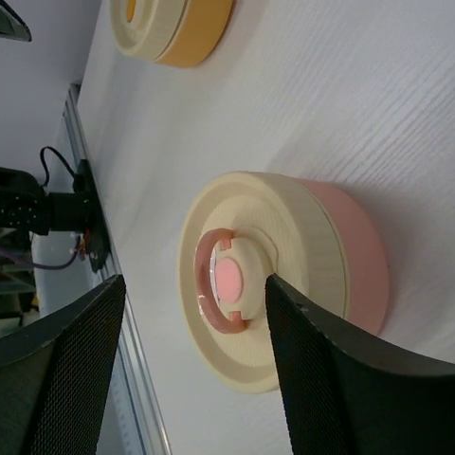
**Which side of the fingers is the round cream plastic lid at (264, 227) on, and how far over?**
I'd say 3.4 cm to the right.

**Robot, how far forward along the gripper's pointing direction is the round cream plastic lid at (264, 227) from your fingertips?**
3.5 cm in the pointing direction.

